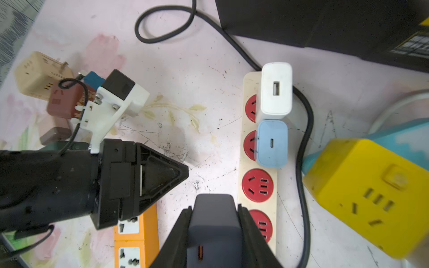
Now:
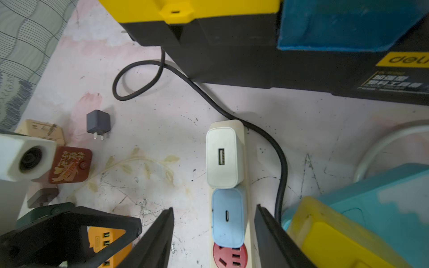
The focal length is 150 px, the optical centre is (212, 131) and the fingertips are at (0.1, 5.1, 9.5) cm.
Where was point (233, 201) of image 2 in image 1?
[278, 130]
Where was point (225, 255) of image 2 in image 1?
[254, 186]
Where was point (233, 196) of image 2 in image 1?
[278, 127]
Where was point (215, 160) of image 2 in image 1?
[270, 91]
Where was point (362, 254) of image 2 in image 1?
[397, 160]
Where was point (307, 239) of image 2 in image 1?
[348, 154]
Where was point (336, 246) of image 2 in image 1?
[373, 157]
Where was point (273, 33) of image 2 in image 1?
out of view
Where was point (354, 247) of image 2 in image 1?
[391, 155]
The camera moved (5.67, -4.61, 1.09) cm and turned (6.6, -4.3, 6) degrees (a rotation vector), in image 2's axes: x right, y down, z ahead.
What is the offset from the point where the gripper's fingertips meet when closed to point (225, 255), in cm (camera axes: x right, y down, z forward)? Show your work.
Match in image 1: (254, 186)
Lens distortion: small
Corrected for the turn = (254, 186) rotated by (-6.6, 4.3, -6) degrees = (276, 203)
Parallax in y = 203 − 255 = -52 px
Pixels from centre = 203 − 131 = 72 px
Depth = (focal length × move down − pixels from centre × move ahead) ÷ parallax = (150 × (-4.61) − 72 × 1.09) ÷ (-52) = (-691.5 − 78.48) ÷ (-52) = -769.98 ÷ (-52) = 14.8 cm
Right of the camera ≈ 1.3 cm
Down from the camera ≈ 11.4 cm
From the fingertips = (right, down, depth) − fingertips = (1.3, 11.4, 14.8) − (0.1, 5.1, 9.5) = (1.2, 6.3, 5.3) cm
Would the fingertips close on that exact spot? no
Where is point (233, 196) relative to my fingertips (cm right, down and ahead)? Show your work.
Match in image 1: (278, 127)
Lens distortion: small
Corrected for the turn = (278, 127) rotated by (-6.6, 4.3, -6) degrees = (292, 137)
Parallax in x = 292 − 233 = 59 px
Pixels from centre = 292 − 212 = 80 px
Depth = (focal length × move right − pixels from centre × move ahead) ÷ parallax = (150 × 5.67 − 80 × 1.09) ÷ 59 = (850.5 − 87.2) ÷ 59 = 763.3 ÷ 59 = 12.9 cm
Right of the camera ≈ 1.8 cm
Down from the camera ≈ 5.3 cm
From the fingertips = (right, down, depth) − fingertips = (1.8, 5.3, 12.9) − (0.1, 5.1, 9.5) = (1.7, 0.2, 3.4) cm
Would the fingertips close on that exact spot? no
